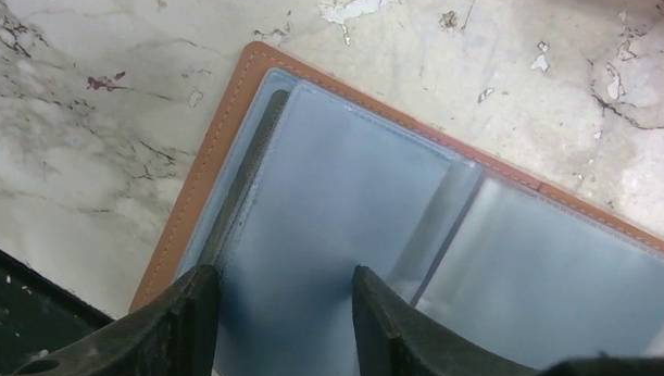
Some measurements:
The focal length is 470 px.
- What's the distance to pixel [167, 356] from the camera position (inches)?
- ~3.4 in
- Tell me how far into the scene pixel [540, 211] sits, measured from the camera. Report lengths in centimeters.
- ~14.8 cm
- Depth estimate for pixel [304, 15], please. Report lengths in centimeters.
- ~15.4 cm
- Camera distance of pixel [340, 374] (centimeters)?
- ~15.2 cm
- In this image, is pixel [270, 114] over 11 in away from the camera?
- no
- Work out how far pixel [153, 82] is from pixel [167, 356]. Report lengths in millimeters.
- ~104 mm
